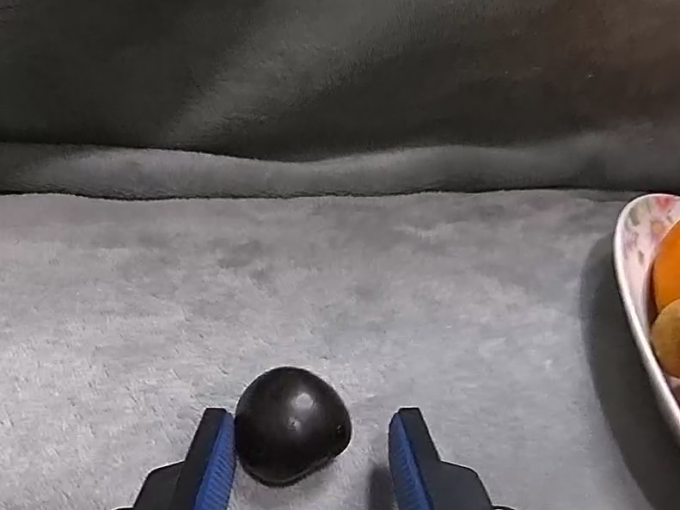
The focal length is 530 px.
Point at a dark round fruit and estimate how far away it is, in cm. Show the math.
Pixel: (291, 423)
Opposite edges: (259, 377), (313, 470)
Apparent size = √((313 - 259)² + (470 - 377)²) = 108 px
Real size ≈ 2.5 cm
Depth = focal length · real size / apparent size = 530 · 2.5 / 108 = 12.3 cm
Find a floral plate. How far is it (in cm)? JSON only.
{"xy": [646, 218], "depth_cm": 19.6}
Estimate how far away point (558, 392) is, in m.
0.16
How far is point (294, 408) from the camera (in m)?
0.12
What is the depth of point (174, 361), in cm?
13.6
